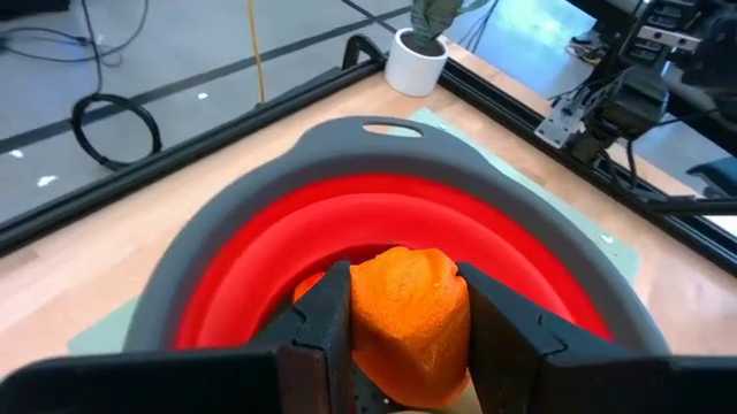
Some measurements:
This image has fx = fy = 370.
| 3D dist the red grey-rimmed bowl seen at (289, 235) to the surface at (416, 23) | 53 cm |
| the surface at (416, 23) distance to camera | 59 cm |
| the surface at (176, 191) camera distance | 41 cm |
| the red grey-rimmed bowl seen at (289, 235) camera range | 18 cm |
